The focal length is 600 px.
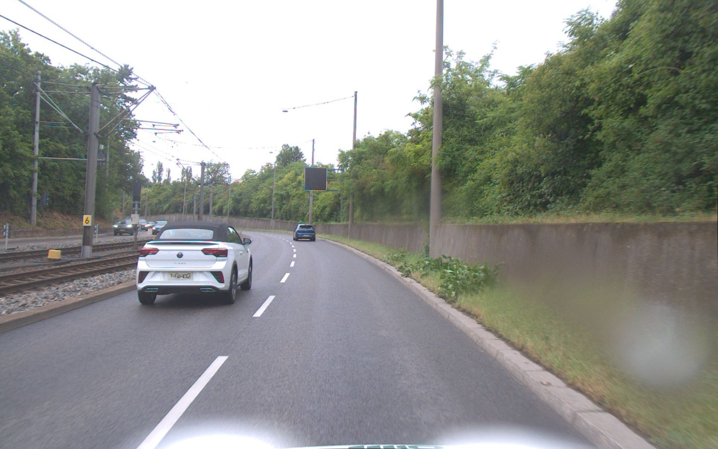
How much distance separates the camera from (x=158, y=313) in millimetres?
10225

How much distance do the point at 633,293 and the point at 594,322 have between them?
2.47 feet

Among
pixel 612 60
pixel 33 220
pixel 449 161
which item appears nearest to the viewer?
pixel 612 60

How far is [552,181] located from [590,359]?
738 centimetres

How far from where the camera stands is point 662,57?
866 centimetres

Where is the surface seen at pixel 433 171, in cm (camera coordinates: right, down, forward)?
(239, -162, 2104)

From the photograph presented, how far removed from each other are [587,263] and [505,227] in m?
4.23

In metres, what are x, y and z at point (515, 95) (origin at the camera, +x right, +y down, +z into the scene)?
(3.39, -2.69, 13.60)

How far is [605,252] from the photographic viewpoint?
26.3 ft

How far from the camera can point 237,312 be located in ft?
34.2

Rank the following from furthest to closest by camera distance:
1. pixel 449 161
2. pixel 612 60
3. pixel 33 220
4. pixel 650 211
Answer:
pixel 33 220
pixel 449 161
pixel 612 60
pixel 650 211

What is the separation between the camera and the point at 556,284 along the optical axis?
953 cm

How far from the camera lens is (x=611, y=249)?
7.87m

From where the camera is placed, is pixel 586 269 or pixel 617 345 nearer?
pixel 617 345

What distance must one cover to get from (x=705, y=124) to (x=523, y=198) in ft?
23.7

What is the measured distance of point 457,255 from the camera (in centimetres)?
1699

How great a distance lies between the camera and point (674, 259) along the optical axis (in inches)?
256

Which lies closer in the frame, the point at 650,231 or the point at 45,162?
the point at 650,231

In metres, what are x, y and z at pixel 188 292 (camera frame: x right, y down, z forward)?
(-2.97, 1.14, 10.16)

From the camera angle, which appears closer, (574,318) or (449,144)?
(574,318)

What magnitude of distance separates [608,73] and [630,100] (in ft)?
3.04

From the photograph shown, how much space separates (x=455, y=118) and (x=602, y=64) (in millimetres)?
10629

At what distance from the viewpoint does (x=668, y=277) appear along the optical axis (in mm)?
6560
